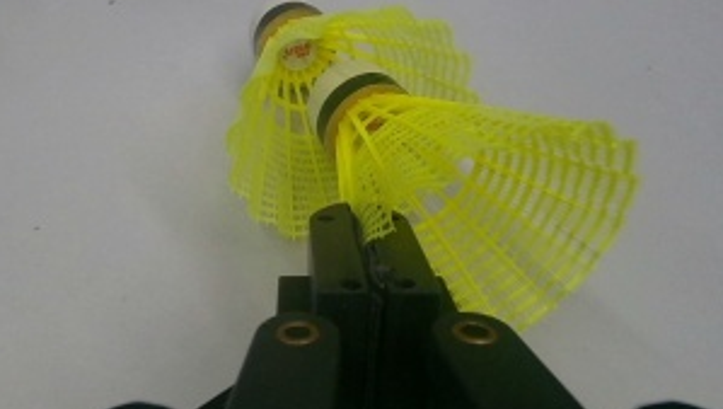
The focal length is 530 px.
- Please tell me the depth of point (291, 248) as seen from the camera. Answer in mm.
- 144 millimetres
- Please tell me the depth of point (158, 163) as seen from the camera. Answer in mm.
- 154 millimetres
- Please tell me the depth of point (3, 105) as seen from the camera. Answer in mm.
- 156 millimetres
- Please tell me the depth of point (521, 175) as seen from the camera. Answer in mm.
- 134 millimetres
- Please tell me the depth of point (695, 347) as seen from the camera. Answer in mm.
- 152 millimetres
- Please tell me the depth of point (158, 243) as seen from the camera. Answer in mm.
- 140 millimetres
